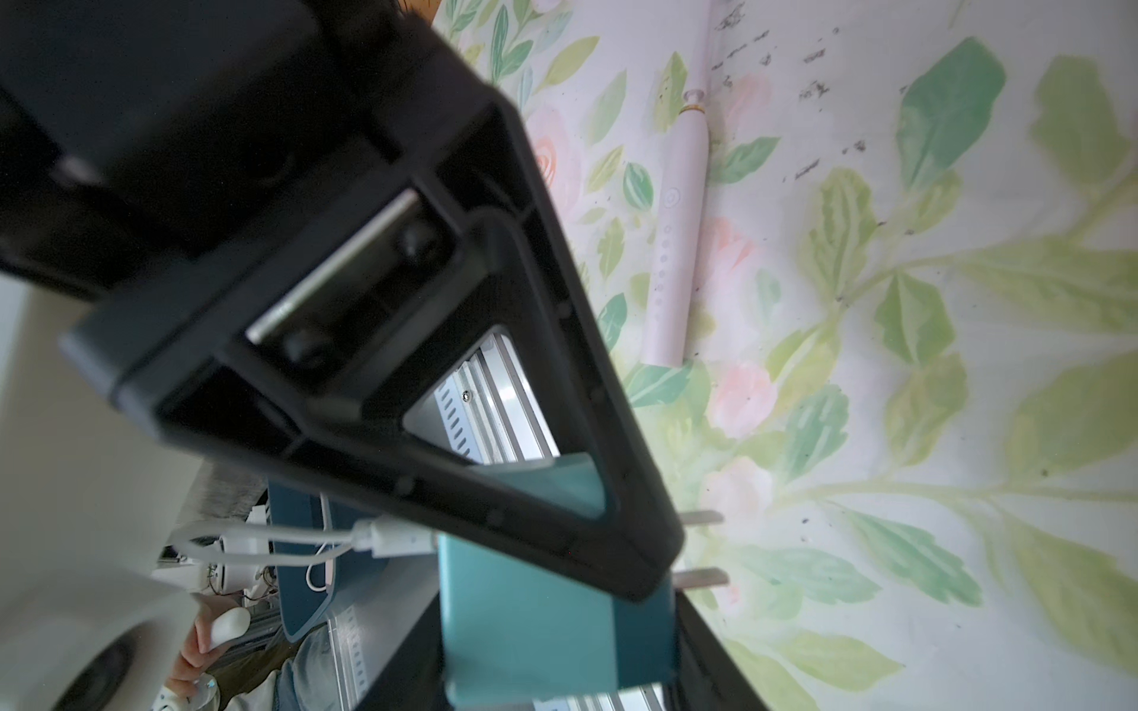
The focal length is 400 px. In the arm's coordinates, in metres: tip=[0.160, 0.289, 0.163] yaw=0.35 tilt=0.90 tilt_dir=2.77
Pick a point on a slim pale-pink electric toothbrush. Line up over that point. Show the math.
Slim pale-pink electric toothbrush: at (674, 234)
Going straight down, the gripper lands at: (766, 496)
Offset right in the image ≈ -0.038 m
Offset up in the image ≈ 0.133 m
Image right, in the arm's axes = (cos(yaw), sin(yaw)) = (cos(0.35), sin(0.35)) = (0.939, 0.343)
Image up, in the arm's axes = (-sin(yaw), cos(yaw)) = (-0.343, 0.939)
Move = offset right × image right + offset up × image up = -0.038 × (0.939, 0.343) + 0.133 × (-0.343, 0.939) = (-0.081, 0.112) m
Goal = tip + move = (0.160, 0.289) + (-0.081, 0.112) = (0.079, 0.401) m
Length of the move = √((-0.081)² + 0.112²) = 0.138 m
Already lined up (within 0.02 m)? 0.138 ≥ 0.02, so no
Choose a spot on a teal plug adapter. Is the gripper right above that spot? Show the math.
Teal plug adapter: at (529, 615)
Going straight down, the gripper lands at: (766, 496)
Offset right in the image ≈ 0.011 m (as if seen from straight overhead; perspective puts the point's pixel left of the landing spot)
Offset up in the image ≈ 0.007 m (as if seen from straight overhead; perspective puts the point's pixel below the landing spot)
Image right, in the arm's axes = (cos(yaw), sin(yaw)) = (cos(0.35), sin(0.35)) = (0.939, 0.343)
Image up, in the arm's axes = (-sin(yaw), cos(yaw)) = (-0.343, 0.939)
Move = offset right × image right + offset up × image up = 0.011 × (0.939, 0.343) + 0.007 × (-0.343, 0.939) = (0.008, 0.010) m
Goal = tip + move = (0.160, 0.289) + (0.008, 0.010) = (0.168, 0.299) m
Length of the move = √(0.008² + 0.010²) = 0.013 m
Lined up (within 0.02 m)? 0.013 < 0.02, so yes
